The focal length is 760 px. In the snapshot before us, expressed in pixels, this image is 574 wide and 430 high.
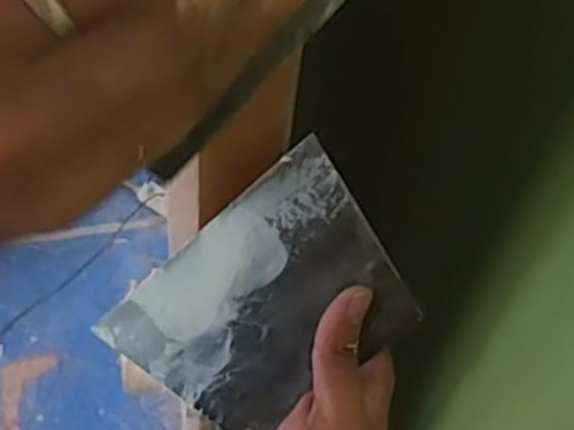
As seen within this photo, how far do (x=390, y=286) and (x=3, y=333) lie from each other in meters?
1.551

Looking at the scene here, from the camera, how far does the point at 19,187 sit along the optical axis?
0.578ft

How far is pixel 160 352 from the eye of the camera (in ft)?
1.252

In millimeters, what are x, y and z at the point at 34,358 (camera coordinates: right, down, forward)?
(-567, 321, 1716)

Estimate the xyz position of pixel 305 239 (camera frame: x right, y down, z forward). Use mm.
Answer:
(9, 12, 361)

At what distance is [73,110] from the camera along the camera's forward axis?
0.174 metres

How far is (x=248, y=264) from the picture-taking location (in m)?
0.367

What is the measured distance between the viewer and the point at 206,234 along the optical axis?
1.201ft

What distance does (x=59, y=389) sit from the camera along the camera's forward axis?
5.590 ft

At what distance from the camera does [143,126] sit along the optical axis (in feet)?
0.618

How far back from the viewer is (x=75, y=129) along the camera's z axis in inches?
6.97

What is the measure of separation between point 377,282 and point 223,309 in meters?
0.075

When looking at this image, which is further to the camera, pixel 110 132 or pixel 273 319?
pixel 273 319

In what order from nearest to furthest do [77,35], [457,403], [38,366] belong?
[77,35]
[457,403]
[38,366]

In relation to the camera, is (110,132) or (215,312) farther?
(215,312)

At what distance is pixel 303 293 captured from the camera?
1.209ft

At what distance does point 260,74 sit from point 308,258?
15.7 cm

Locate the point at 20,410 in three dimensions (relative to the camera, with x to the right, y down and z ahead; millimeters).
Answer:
(-570, 419, 1642)

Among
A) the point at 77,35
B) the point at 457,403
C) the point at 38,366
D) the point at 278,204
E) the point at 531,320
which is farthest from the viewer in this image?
the point at 38,366

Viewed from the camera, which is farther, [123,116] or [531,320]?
[531,320]

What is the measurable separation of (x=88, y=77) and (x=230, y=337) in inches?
8.80

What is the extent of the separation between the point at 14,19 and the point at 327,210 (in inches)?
8.44

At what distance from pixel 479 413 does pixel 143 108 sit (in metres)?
0.718
